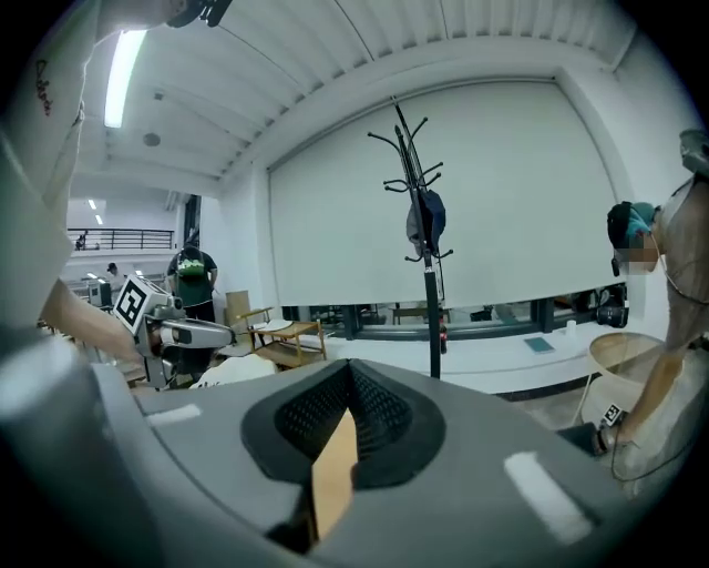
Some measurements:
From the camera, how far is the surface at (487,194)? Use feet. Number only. 2.9
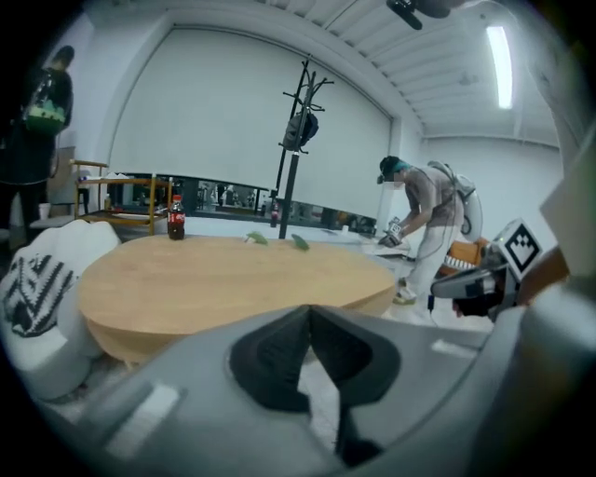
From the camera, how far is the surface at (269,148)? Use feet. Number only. 3.9
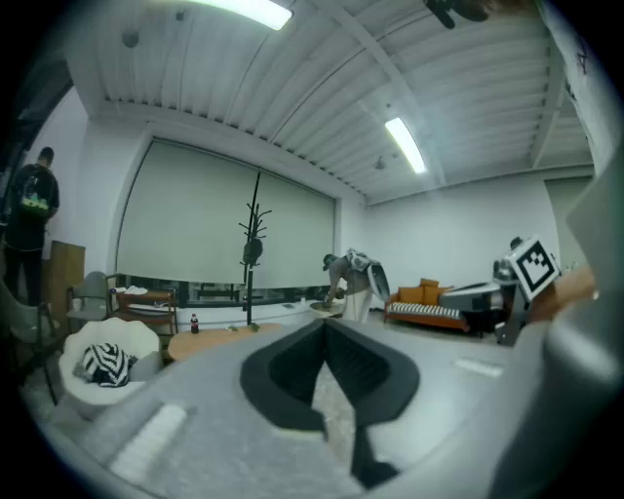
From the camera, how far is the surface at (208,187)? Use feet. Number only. 5.4
